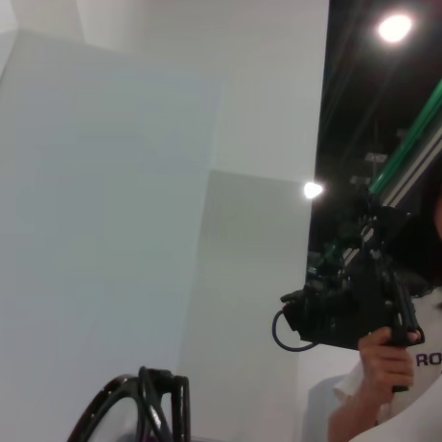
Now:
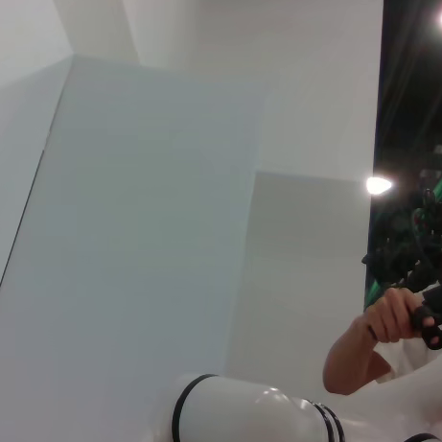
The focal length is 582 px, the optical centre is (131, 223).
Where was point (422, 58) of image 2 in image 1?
[358, 68]
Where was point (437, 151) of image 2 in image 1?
[368, 158]
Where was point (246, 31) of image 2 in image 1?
[195, 26]
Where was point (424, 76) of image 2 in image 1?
[359, 85]
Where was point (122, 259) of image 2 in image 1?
[66, 252]
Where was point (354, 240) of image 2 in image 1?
[294, 241]
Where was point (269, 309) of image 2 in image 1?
[210, 308]
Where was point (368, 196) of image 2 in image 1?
[307, 199]
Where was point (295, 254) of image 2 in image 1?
[237, 254]
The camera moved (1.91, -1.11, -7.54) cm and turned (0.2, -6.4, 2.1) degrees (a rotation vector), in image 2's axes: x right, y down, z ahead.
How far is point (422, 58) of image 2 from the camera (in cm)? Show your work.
Match in image 1: (358, 68)
Lens distortion: small
With the camera's turn undone = (358, 68) rotated by (-0.2, 6.4, -2.1) degrees = (430, 52)
Disparity in x = 430 - 422 = 8 px, too small to triangulate
Depth: about 357.6 cm
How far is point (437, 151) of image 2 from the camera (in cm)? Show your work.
Match in image 1: (368, 158)
Lens distortion: small
With the camera's turn undone = (368, 158) rotated by (-0.2, 6.4, -2.1) degrees = (445, 146)
Disparity in x = 445 - 437 = 8 px, too small to triangulate
Depth: about 429.1 cm
